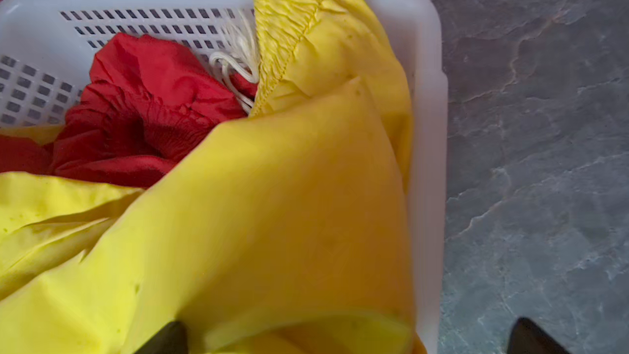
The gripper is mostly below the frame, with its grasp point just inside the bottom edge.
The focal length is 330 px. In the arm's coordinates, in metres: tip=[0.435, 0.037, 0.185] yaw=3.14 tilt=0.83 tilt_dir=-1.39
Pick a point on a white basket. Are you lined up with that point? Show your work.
White basket: at (19, 79)
Where the gripper would land if lowered vertically: (385, 302)
Gap right in the picture ≈ -0.286 m
Gap up in the picture ≈ 0.165 m
Picture right, in the arm's axes = (cos(yaw), sin(yaw)) = (cos(3.14), sin(3.14)) = (-1.000, 0.002)
Picture up, in the arm's axes = (-sin(yaw), cos(yaw)) = (-0.002, -1.000)
Move = gap right × picture right + gap up × picture up = -0.286 × (-1.000, 0.002) + 0.165 × (-0.002, -1.000) = (0.286, -0.166) m
New position = tip + move = (0.435, 0.037) + (0.286, -0.166) = (0.721, -0.129) m
Distance to move = √(0.286² + (-0.166)²) = 0.331 m
Lined up (within 0.02 m)? 0.331 ≥ 0.02, so no
